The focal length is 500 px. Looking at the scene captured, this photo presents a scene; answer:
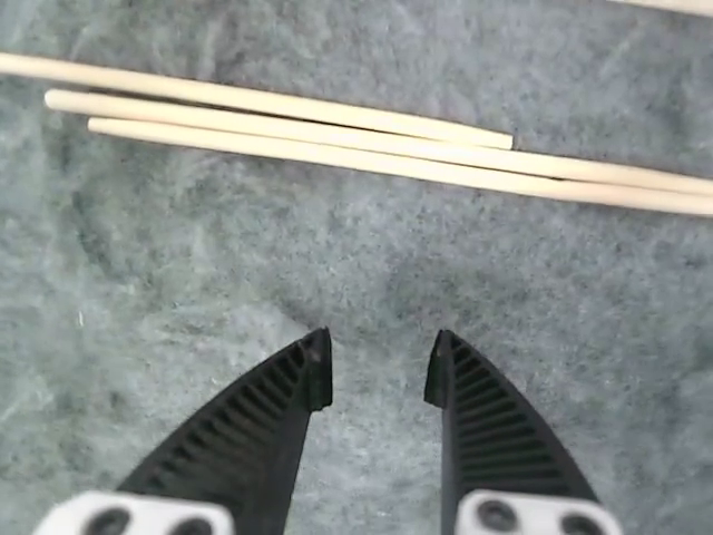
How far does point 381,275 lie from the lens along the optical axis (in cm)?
15.4

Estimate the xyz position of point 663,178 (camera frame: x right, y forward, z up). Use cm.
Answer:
(8.9, 14.5, 2.4)

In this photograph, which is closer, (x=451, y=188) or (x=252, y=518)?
(x=252, y=518)

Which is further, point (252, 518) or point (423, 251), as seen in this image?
point (423, 251)

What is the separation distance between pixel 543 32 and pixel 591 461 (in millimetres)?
126

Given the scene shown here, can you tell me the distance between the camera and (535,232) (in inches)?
5.89

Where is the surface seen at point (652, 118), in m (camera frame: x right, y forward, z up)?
(0.086, 0.146, 0.042)

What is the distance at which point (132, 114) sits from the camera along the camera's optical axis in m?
0.15

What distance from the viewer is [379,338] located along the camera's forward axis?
15.4 cm

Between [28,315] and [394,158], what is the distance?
0.13 meters

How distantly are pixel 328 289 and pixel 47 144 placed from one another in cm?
10.0

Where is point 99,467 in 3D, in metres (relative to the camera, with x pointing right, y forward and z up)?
(-0.081, 0.162, -0.065)

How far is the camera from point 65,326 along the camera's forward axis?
0.532 feet

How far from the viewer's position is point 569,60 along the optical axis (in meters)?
0.15

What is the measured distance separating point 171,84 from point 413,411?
0.406 feet

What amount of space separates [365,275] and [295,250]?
0.076 ft

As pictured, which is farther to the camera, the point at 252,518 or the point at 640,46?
the point at 640,46

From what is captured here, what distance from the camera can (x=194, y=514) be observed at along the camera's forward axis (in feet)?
0.24

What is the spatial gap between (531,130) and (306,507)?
13.3 centimetres

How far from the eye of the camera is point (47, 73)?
0.515 ft

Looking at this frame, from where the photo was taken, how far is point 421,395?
15.4 cm
